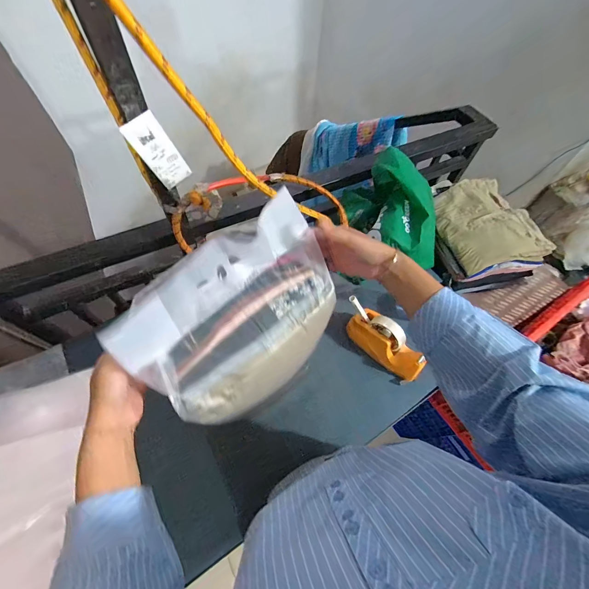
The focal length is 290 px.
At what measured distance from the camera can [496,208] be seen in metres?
0.895

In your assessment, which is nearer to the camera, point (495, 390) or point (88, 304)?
point (495, 390)

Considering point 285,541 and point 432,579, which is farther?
point 285,541

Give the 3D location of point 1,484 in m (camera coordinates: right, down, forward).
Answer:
(-0.503, 0.326, 0.500)

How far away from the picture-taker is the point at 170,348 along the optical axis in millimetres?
355

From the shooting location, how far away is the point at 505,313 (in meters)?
0.918

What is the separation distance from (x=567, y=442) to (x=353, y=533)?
196 millimetres

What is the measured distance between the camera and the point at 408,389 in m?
0.688

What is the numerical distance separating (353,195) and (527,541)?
33.31 inches

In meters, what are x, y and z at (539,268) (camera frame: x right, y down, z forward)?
(0.729, -0.077, 0.863)

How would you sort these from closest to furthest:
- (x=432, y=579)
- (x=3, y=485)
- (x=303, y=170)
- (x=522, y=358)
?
(x=432, y=579) → (x=522, y=358) → (x=3, y=485) → (x=303, y=170)

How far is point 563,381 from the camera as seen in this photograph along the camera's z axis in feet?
0.990

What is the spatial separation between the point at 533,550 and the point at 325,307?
30.6cm

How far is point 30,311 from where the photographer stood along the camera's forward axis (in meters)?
0.750

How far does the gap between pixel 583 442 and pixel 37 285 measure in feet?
3.298

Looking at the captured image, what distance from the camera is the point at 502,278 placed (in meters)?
0.859

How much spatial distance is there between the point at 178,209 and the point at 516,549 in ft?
2.171

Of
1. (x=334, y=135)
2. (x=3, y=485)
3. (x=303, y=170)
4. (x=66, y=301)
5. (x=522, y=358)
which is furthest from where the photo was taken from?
(x=303, y=170)

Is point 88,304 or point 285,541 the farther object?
point 88,304

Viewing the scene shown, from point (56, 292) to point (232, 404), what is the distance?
2.220 feet

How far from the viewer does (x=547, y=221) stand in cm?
174.6

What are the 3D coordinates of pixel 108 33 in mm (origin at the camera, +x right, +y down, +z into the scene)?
(-238, -334, 372)

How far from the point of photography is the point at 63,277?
0.738 metres
